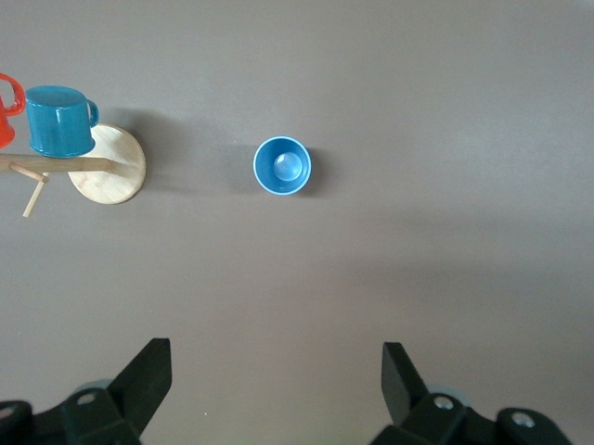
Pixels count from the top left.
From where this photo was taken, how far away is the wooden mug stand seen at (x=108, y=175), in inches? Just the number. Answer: 23.3
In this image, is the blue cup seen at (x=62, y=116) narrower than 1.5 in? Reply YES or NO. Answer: NO
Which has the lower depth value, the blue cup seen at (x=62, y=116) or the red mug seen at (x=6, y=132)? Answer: red mug
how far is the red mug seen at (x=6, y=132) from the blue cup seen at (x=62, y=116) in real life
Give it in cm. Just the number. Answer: 9.5
